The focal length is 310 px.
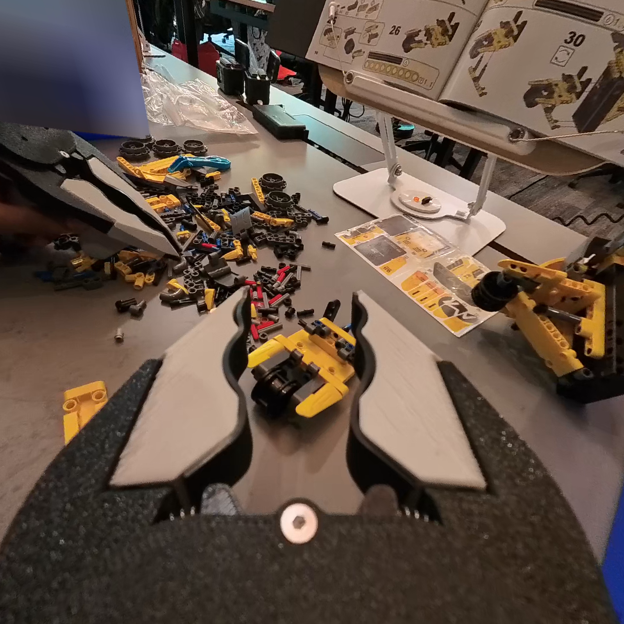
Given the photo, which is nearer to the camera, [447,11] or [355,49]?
[447,11]

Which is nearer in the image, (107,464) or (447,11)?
(107,464)

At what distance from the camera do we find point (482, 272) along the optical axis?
0.38 m

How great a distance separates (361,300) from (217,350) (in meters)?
0.06

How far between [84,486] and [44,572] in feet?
0.04

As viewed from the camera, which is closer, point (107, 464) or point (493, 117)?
point (107, 464)

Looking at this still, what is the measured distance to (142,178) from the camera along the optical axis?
0.41 meters

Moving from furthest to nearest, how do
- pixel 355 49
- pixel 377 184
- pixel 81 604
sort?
pixel 377 184 → pixel 355 49 → pixel 81 604

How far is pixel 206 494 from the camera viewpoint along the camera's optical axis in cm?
6.0

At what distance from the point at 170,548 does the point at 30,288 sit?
1.039 feet

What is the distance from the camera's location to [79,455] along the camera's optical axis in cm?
6.5

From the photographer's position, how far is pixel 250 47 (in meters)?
3.05

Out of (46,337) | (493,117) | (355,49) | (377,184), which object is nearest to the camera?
(46,337)

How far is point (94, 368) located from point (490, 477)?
25.4cm

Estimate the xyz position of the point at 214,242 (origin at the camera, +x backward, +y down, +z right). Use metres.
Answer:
(-0.346, -0.075, -0.106)

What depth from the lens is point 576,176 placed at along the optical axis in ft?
9.83

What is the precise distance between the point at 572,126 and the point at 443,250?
6.28 inches

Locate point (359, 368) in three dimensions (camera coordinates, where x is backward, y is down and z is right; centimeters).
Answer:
(-11.0, 2.0, 1.7)

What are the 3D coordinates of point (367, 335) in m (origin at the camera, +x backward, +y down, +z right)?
(-0.104, 0.008, 0.018)

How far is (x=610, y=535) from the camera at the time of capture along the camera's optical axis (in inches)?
7.71

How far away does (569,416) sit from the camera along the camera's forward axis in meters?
0.26

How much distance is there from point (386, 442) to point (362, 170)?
22.10 inches

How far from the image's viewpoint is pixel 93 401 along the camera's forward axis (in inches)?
8.01
